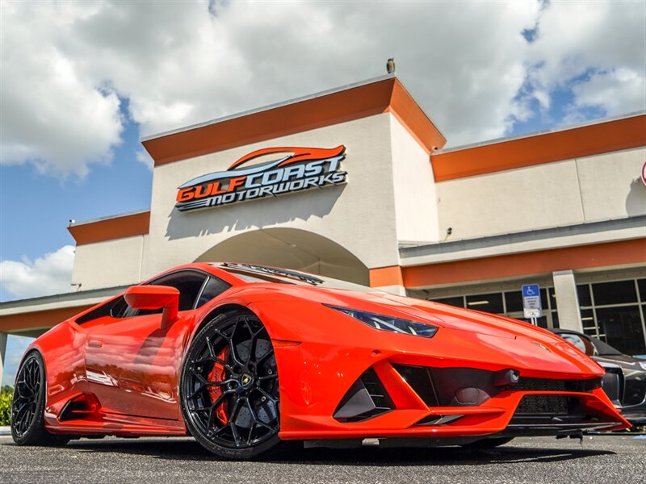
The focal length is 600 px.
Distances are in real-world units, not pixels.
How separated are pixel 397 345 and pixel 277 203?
15.0 m

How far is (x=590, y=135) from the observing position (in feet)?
56.4

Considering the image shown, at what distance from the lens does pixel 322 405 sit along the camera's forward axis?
2.54 meters

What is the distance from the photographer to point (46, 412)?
427 centimetres

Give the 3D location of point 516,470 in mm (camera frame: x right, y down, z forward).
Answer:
(761, 901, 2350)

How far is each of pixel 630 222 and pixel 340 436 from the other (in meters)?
12.9

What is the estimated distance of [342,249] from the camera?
16.8 metres

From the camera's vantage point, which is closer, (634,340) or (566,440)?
(566,440)

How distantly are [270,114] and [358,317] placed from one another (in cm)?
1554

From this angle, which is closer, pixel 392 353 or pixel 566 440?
pixel 392 353

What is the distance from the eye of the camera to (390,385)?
97.7 inches

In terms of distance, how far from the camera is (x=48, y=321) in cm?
2105

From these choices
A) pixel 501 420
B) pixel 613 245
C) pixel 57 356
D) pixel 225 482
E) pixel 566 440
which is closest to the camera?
pixel 225 482

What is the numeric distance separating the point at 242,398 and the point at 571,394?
1.55m

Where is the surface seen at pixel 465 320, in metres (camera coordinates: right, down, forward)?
(0.75, 0.41, 3.14)

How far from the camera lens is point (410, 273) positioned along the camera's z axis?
50.4ft

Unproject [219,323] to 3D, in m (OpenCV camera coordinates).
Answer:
(-0.54, 0.43, 3.10)

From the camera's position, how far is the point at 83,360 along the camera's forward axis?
408 cm

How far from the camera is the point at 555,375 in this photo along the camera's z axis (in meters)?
2.75

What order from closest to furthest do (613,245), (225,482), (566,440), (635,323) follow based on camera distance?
(225,482), (566,440), (613,245), (635,323)

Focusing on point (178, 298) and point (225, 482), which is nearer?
point (225, 482)

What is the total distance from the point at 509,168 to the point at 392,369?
16.8m

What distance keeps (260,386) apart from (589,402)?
1584 millimetres
